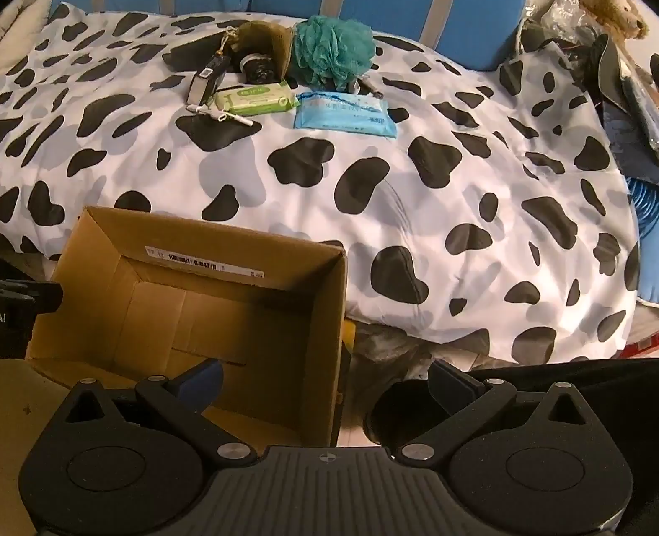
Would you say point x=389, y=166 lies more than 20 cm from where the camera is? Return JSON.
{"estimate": true}

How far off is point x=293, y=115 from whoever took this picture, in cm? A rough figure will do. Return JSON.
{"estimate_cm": 36}

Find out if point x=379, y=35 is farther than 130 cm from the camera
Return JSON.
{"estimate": false}

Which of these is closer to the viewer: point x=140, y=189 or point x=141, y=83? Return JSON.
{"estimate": "point x=140, y=189"}

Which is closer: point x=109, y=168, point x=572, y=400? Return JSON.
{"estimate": "point x=572, y=400"}

